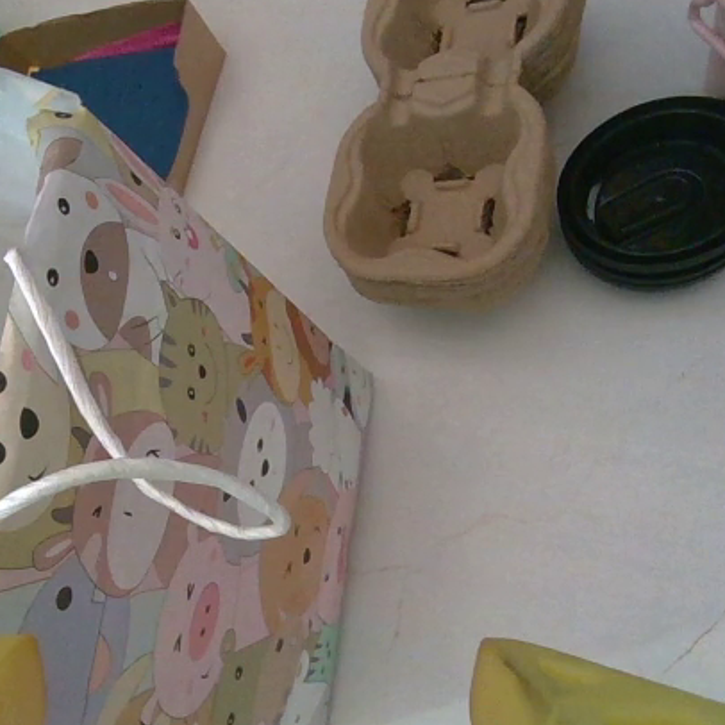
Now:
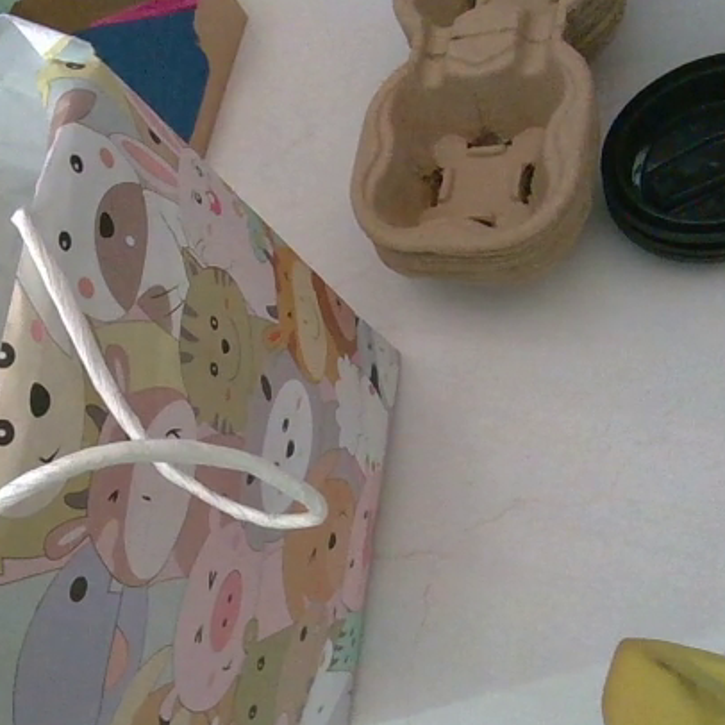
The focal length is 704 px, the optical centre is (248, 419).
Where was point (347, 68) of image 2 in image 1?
[321, 105]
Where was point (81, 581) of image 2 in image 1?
[66, 590]
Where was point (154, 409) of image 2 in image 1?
[135, 431]
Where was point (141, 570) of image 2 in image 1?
[123, 581]
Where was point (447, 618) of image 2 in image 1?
[419, 630]
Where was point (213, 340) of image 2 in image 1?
[190, 366]
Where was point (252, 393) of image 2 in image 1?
[228, 415]
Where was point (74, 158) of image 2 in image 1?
[61, 201]
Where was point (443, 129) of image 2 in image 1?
[410, 165]
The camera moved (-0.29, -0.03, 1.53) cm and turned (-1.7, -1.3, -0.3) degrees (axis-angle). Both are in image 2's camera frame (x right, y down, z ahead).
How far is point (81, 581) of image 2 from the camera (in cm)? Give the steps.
Match in image 1: (66, 590)
Lens distortion: small
Without the rotation = (66, 590) rotated by (1.7, 1.3, 0.3) degrees = (83, 566)
Shift in y = 566 - 581 = -15 px
Pixels from centre = 566 - 419 = 147 px
Depth = (focal length * move down - pixels from centre * move ahead) / shift = (704 * (-0.03) - 147 * 1.53) / (-15) = (-21.12 - 224.91) / (-15) = -246.03 / (-15) = 16.4 cm
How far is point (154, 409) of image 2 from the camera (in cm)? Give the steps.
Match in image 1: (135, 431)
Lens distortion: small
Without the rotation = (135, 431) rotated by (1.7, 1.3, 0.3) degrees = (151, 410)
Shift in x = 151 - 154 = -3 px, too small to triangulate
Depth ≈ 18.9 cm
